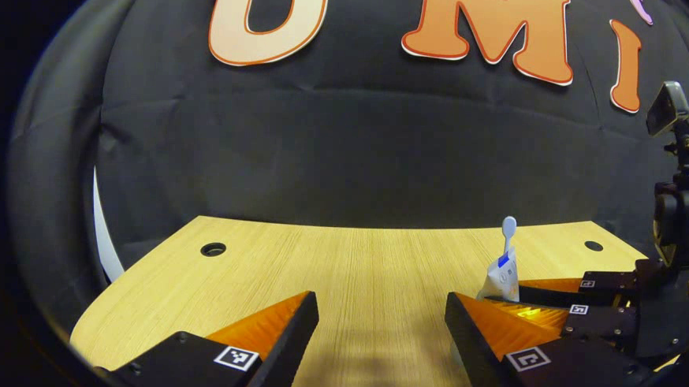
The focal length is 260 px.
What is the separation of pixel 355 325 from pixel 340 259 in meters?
0.167

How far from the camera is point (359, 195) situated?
1.689 feet

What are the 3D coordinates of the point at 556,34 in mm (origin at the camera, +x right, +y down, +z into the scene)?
(434, -394, 284)

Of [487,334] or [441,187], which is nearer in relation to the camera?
[487,334]

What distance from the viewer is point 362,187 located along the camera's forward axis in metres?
0.506

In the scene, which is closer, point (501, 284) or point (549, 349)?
point (549, 349)

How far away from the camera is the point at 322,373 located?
21.3 centimetres

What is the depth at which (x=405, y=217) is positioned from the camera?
0.530 m

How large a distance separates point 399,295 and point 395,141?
0.311 m

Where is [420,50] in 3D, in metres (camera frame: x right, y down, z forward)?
(0.127, -0.293, 0.372)

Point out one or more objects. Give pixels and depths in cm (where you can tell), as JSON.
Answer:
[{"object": "toothpaste", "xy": [501, 280], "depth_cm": 16.5}, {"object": "toothbrush", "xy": [509, 229]}]

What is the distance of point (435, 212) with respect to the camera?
0.518m

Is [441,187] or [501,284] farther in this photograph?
[441,187]

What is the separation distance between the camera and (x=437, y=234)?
1.709ft

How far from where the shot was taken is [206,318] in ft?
0.918

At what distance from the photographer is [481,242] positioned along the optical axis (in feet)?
1.567

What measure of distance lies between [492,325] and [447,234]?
0.455m

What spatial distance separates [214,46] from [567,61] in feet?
2.515
